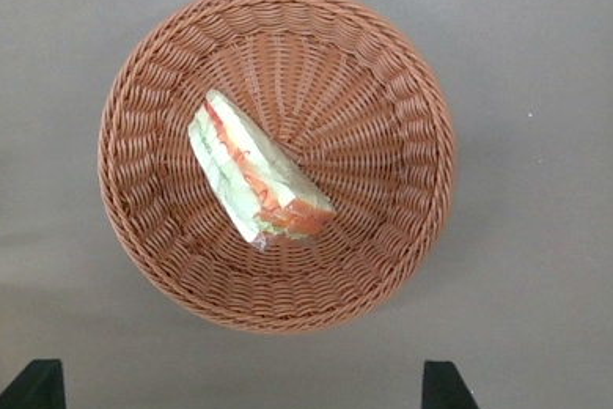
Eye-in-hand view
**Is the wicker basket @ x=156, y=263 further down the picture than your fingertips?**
No.

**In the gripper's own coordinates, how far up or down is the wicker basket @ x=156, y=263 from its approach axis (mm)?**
Move 83 millimeters down.

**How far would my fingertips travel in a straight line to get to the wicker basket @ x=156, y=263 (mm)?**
Around 376 millimeters to the wicker basket @ x=156, y=263.

